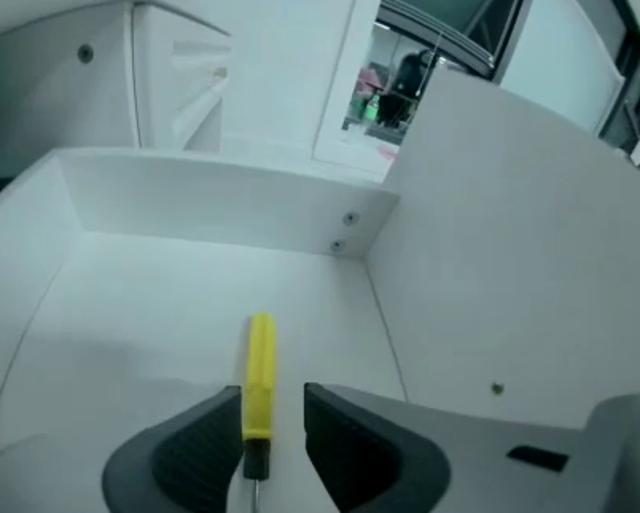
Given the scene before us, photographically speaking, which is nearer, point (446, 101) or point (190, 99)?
point (446, 101)

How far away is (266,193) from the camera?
176mm

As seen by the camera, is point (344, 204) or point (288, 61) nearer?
point (344, 204)

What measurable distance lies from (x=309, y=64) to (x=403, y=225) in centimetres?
94.6

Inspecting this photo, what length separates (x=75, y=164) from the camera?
0.388ft

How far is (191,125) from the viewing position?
10.68 inches

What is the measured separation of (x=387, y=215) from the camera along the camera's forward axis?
0.211 m

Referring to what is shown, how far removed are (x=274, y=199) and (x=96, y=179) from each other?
142mm

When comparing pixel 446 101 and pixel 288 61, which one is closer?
pixel 446 101

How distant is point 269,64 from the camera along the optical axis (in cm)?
76.9

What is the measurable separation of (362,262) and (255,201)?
0.121 metres

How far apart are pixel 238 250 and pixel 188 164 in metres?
0.082

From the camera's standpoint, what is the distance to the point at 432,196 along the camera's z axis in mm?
167

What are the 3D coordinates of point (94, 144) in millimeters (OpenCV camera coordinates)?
(-184, -102, 139)

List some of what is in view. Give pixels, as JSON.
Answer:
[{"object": "screwdriver", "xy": [261, 370]}]

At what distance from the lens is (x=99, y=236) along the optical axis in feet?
0.516

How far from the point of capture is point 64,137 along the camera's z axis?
4.86 inches

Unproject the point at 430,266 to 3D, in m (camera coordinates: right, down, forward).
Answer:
(0.077, 0.006, 0.164)
